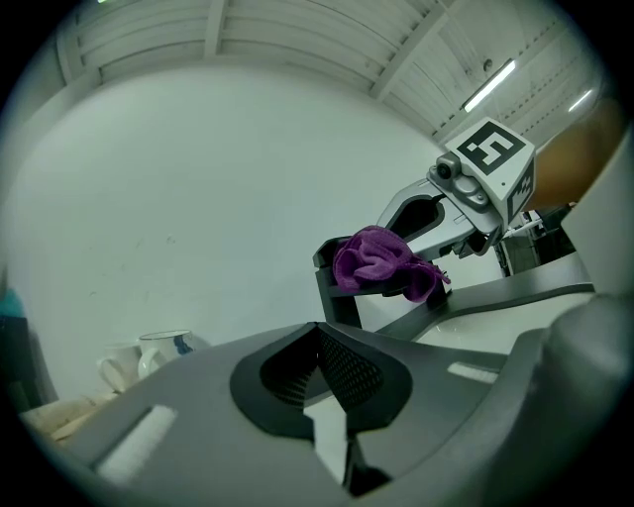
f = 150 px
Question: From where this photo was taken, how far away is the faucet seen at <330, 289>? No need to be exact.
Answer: I'd estimate 22 cm.

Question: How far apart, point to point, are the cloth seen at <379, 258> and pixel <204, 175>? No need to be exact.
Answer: About 39 cm.

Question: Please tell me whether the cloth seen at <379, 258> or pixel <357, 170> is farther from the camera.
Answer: Pixel <357, 170> is more distant.

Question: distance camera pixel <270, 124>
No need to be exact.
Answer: It's 41 cm away.

